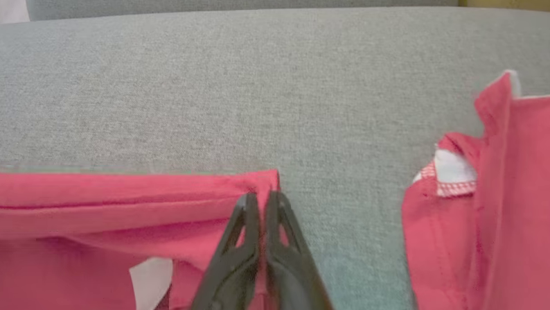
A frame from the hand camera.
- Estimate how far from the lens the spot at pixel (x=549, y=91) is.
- 20.9 centimetres
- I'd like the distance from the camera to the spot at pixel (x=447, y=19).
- 26.5 centimetres
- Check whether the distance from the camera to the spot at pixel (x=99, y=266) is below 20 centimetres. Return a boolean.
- true
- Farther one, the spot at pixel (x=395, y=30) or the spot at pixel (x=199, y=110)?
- the spot at pixel (x=395, y=30)
